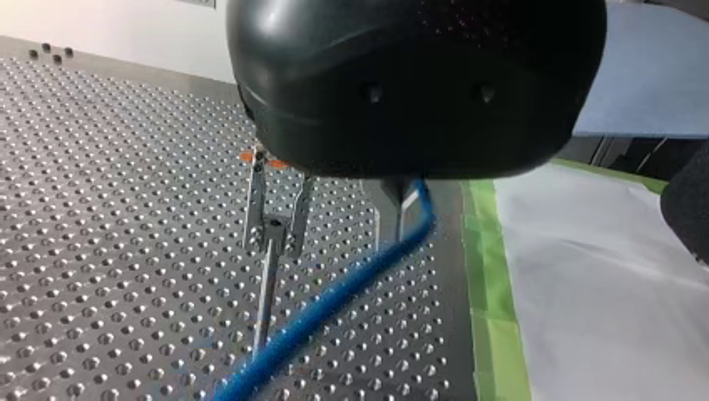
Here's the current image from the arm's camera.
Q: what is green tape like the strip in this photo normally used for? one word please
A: sticking
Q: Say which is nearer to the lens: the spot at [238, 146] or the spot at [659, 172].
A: the spot at [238, 146]
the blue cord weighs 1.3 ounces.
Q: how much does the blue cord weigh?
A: 1.3 ounces
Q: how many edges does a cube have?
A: a cube has 12 edges.
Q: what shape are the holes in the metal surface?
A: the holes are round.
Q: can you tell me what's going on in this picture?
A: a rounded black piece of equipment hangs in front of the camera over a metal surface full of holes, with a blue cord or tube, some metal bits and a white sheet edged in green tape.
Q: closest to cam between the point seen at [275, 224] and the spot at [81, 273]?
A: the point seen at [275, 224]
